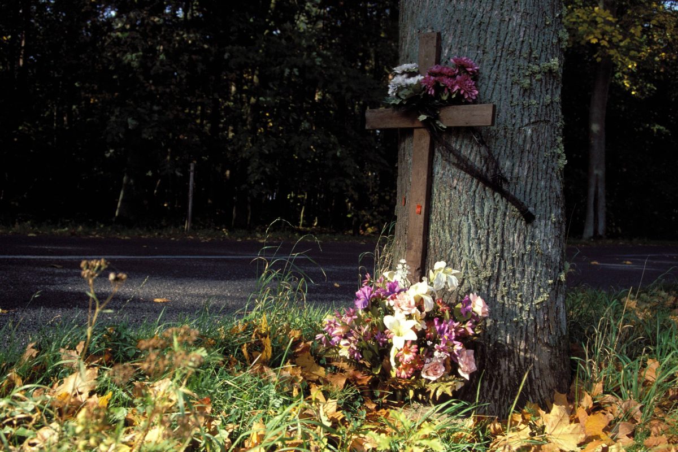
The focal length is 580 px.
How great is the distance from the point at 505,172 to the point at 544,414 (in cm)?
114

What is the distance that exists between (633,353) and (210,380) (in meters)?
2.42

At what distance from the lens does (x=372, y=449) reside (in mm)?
2268

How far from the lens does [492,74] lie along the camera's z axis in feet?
9.31

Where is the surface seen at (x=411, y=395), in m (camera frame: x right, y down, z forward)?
(0.32, 0.76, 2.58)

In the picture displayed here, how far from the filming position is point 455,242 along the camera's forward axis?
9.37 ft

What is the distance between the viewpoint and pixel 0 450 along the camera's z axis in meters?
1.80

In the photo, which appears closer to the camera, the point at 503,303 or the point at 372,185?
the point at 503,303

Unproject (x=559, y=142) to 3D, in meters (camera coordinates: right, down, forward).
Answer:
(1.11, -0.42, 2.92)

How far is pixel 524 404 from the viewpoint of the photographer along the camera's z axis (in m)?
2.82

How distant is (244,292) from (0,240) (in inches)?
192

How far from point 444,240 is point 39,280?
4.11 meters

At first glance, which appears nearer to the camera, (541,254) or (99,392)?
(99,392)

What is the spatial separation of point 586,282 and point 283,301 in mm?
5186

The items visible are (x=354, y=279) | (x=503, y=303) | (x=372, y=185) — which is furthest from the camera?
(x=372, y=185)

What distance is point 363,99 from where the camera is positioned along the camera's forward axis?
42.7 feet

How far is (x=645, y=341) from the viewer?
3662 millimetres

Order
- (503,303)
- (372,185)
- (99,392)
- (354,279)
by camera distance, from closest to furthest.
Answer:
(99,392), (503,303), (354,279), (372,185)

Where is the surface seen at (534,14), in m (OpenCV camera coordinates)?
(0.96, -1.04, 2.84)

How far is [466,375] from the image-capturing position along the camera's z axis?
8.18 feet

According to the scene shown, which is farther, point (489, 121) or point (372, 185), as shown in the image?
point (372, 185)

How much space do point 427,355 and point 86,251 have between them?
6198 mm

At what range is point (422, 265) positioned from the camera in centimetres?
293
